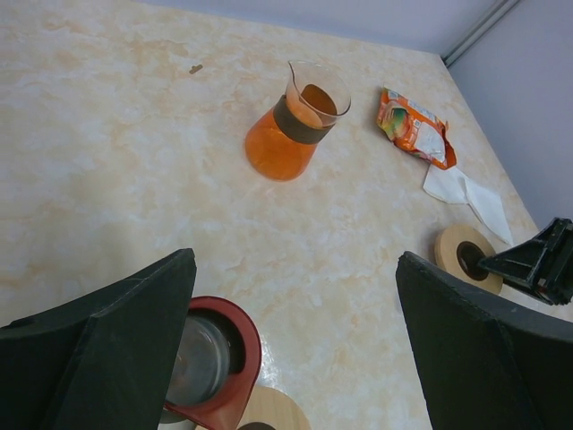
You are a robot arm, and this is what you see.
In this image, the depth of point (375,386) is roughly 40.1 centimeters.
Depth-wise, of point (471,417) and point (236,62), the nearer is point (471,417).
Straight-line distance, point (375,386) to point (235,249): 22.5 centimeters.
